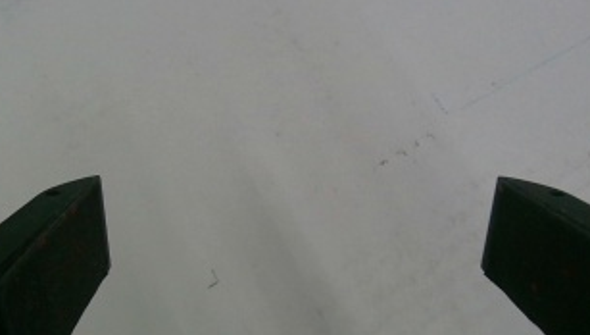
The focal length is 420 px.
point (360, 212) camera distance:
21.7 cm
depth to point (235, 89):
23.3 cm
point (425, 262) depth (from camera):
21.1 cm
point (208, 210) camera depth:
21.3 cm
camera range to point (172, 255):
20.6 cm
